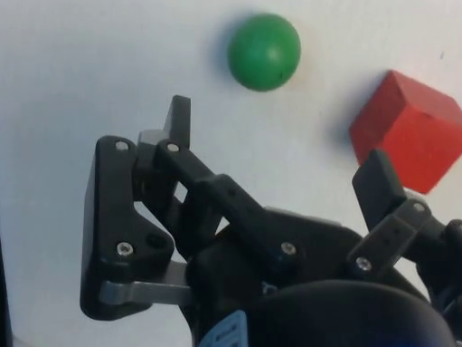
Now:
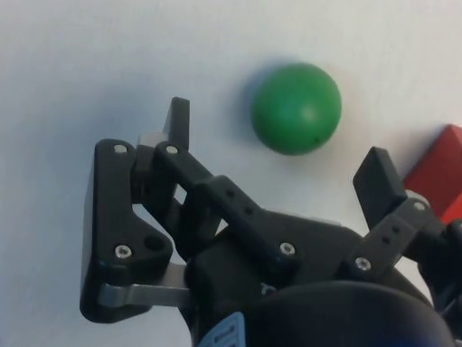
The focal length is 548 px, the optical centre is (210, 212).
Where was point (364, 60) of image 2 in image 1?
[320, 13]
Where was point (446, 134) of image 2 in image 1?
[388, 78]
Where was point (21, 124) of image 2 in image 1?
[31, 67]
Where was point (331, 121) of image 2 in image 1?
[292, 63]
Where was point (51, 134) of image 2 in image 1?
[57, 76]
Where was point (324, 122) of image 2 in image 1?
[286, 64]
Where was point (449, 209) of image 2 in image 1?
[386, 135]
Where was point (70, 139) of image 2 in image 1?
[74, 80]
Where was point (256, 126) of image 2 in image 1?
[231, 66]
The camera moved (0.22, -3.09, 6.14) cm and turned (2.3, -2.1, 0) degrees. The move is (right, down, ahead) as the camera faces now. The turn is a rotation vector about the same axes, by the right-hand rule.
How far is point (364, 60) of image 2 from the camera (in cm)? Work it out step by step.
In image 1: (320, 13)
Lens distortion: small
Corrected for the turn = (320, 13) rotated by (-2.3, 2.1, 0) degrees = (339, 36)
Parallax in x = 339 - 364 = -25 px
Pixels from centre = 339 - 210 = 129 px
Depth = (focal length * move right - pixels from centre * move ahead) / parallax = (548 * 0.22 - 129 * 6.14) / (-25) = (120.56 - 792.06) / (-25) = -671.5 / (-25) = 26.9 cm
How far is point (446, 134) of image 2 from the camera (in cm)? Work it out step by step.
In image 1: (388, 78)
Lens distortion: small
Corrected for the turn = (388, 78) rotated by (-2.3, 2.1, 0) degrees = (409, 100)
Parallax in x = 409 - 446 = -37 px
Pixels from centre = 409 - 210 = 199 px
Depth = (focal length * move right - pixels from centre * move ahead) / parallax = (548 * 0.22 - 199 * 6.14) / (-37) = (120.56 - 1221.86) / (-37) = -1101.3 / (-37) = 29.8 cm
